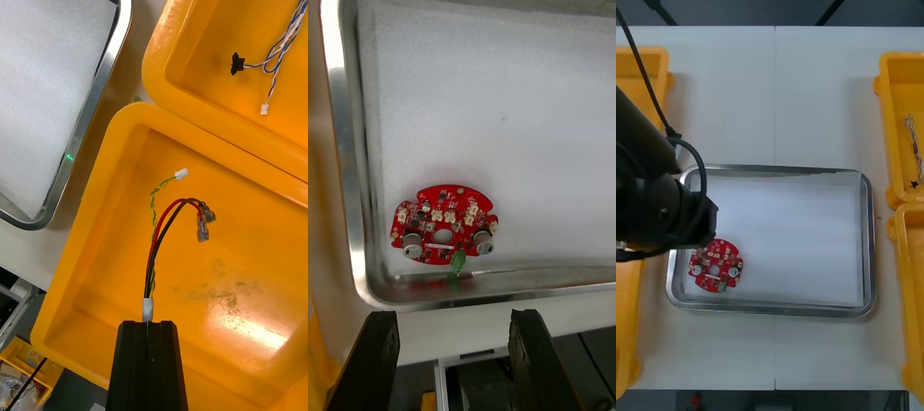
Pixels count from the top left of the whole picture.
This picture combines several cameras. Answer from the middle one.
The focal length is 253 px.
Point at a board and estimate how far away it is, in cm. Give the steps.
Position in the image: (443, 225)
Opposite edges: (392, 225), (497, 225)
Size in pixels = 497 - 392 = 105 px
True size ~ 9.2 cm
Depth = focal length * true size / size in pixels = 253 * 9.2 / 105 = 22.2 cm
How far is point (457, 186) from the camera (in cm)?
20.4
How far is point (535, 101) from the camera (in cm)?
20.3
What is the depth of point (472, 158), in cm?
21.2
